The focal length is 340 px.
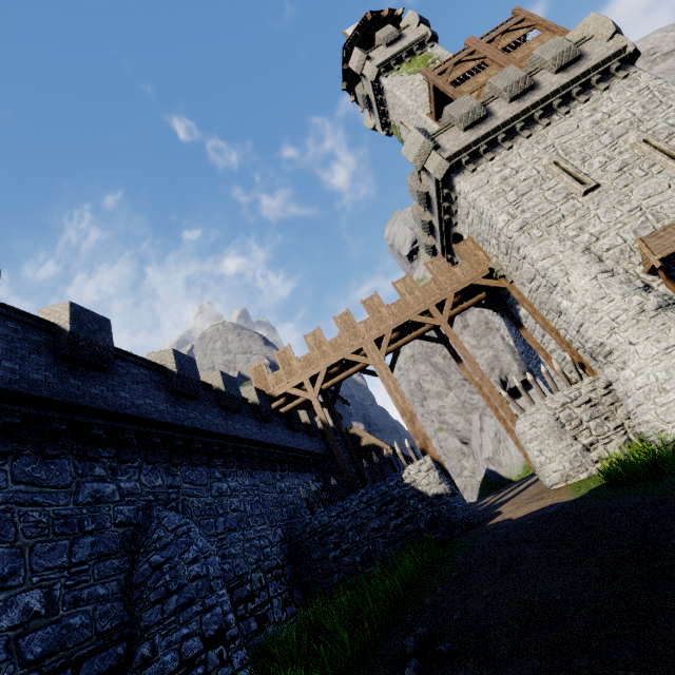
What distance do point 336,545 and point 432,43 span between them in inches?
1363

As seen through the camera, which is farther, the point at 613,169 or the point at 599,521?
the point at 613,169

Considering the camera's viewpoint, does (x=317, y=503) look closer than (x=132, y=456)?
No

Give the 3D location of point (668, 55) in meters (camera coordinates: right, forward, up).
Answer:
(47.18, 48.16, 40.26)

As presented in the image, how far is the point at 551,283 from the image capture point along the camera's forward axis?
1409cm

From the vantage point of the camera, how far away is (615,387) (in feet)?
42.8

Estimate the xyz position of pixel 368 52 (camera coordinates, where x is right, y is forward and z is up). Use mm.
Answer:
(2565, 27828, 23523)

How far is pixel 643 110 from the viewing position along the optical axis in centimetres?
1510

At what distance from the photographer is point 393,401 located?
17.0 m

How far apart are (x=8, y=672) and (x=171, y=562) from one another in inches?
123

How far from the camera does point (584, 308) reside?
12898mm

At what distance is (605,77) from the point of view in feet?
53.8

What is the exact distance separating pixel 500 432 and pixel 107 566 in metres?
43.6

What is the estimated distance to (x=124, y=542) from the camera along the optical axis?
8.59 m

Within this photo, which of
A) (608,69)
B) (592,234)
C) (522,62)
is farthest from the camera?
(522,62)

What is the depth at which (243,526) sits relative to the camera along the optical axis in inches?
514

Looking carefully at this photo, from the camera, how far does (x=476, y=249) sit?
18594 millimetres

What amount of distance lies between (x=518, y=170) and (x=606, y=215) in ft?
14.5

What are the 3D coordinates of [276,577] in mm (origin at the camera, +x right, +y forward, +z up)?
(-2384, 13266, -9431)

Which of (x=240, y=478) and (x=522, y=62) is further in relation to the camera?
(x=522, y=62)

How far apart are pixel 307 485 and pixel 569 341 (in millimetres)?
15987

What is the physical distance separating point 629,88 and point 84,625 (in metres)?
27.2

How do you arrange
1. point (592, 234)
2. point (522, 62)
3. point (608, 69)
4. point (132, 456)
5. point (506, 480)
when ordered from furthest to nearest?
point (506, 480)
point (522, 62)
point (608, 69)
point (592, 234)
point (132, 456)
